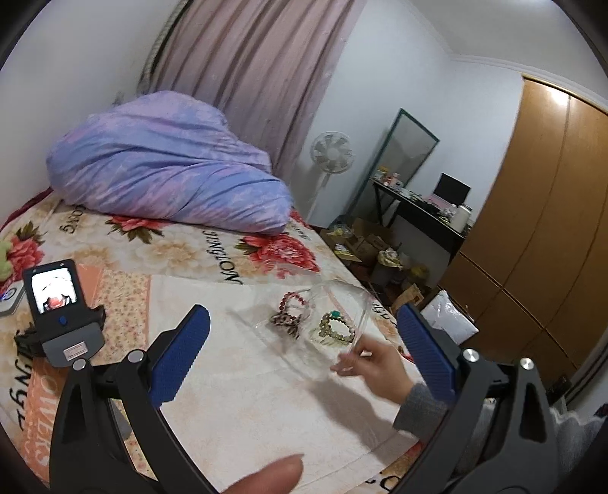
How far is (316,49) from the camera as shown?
1278 mm

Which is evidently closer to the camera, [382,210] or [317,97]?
[317,97]

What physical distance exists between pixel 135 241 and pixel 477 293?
5.408ft

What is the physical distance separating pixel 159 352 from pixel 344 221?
2.123m

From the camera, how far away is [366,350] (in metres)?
0.308

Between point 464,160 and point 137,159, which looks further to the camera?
point 464,160

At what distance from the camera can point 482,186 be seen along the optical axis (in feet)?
5.362

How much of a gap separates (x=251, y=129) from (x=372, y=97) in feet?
3.482

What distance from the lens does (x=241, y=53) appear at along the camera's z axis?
1126mm

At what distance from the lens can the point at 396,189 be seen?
1822 mm

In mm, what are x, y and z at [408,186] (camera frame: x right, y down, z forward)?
(1107, -618, 2226)

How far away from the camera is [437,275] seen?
1831 millimetres

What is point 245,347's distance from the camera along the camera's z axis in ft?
1.269

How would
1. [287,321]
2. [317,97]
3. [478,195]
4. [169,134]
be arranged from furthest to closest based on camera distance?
[478,195] > [317,97] > [169,134] > [287,321]

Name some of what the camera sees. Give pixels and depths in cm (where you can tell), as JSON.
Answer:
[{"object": "pink bead bracelet", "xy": [292, 300]}, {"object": "clear plastic bag", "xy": [344, 304]}, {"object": "dark patterned bracelet", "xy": [284, 322]}, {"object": "white cloth", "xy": [258, 384], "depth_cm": 33.0}, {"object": "folded purple duvet", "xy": [167, 167], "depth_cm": 59.5}]

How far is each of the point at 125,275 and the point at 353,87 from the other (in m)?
1.946

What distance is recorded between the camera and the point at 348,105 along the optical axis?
5.362 feet

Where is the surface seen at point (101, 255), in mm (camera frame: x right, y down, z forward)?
(-444, 23, 373)
